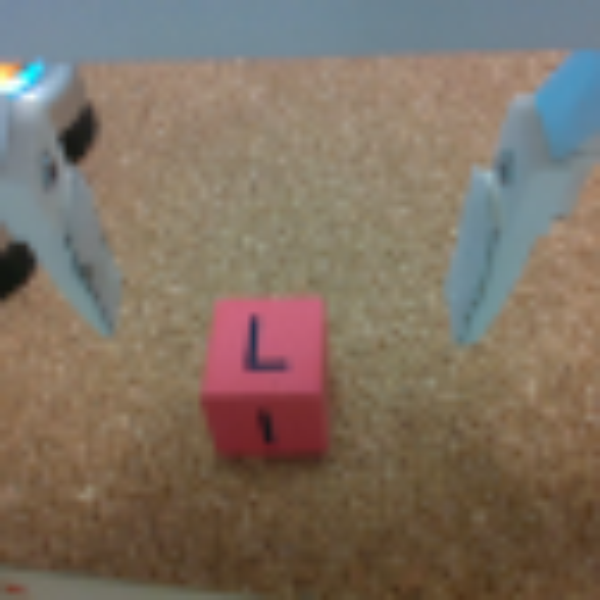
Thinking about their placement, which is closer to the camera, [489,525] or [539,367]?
[489,525]

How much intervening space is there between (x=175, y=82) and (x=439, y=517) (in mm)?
253

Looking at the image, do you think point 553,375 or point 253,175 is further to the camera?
point 253,175

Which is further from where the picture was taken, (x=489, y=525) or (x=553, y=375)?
(x=553, y=375)

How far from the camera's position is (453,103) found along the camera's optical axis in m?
0.345

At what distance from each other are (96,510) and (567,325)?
16.6cm

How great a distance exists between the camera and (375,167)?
12.63 inches

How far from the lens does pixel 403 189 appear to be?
311 mm

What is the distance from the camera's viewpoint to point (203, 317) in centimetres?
27.5

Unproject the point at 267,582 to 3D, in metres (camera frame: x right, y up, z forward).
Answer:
(-0.011, -0.079, 0.212)

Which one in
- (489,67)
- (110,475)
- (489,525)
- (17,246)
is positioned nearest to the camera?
(489,525)

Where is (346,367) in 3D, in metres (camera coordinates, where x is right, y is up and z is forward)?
(0.013, -0.023, 0.256)

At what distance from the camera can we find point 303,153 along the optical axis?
330 mm

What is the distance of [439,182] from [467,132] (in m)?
0.035

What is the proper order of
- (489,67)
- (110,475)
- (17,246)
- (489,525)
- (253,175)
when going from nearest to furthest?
(489,525) < (110,475) < (17,246) < (253,175) < (489,67)

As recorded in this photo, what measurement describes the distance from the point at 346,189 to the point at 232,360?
0.395ft

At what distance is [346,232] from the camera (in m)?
0.297

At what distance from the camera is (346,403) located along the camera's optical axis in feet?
0.811

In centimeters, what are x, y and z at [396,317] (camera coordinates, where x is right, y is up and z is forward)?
(3.2, -0.6, 26.8)

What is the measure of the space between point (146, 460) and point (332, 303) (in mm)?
86

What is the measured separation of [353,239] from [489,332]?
66 millimetres

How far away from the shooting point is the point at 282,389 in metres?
0.212

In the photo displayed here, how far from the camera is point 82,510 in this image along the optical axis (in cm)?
23.1
